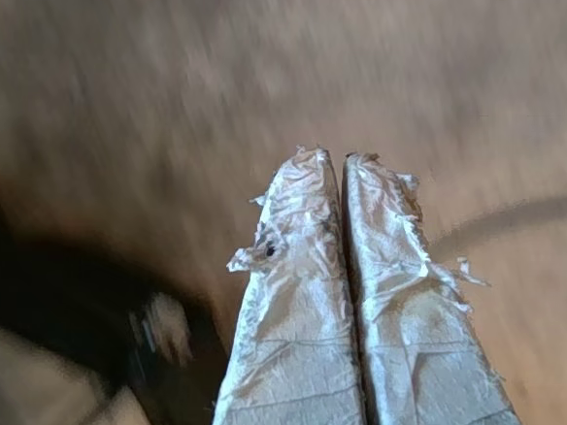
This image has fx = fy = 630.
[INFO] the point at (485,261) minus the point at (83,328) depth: 23cm.
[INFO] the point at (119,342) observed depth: 40cm.
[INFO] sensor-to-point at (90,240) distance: 60cm.
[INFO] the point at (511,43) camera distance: 53cm.
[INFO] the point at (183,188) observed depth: 58cm.
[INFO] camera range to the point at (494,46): 53cm.
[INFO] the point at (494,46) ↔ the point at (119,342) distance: 38cm.
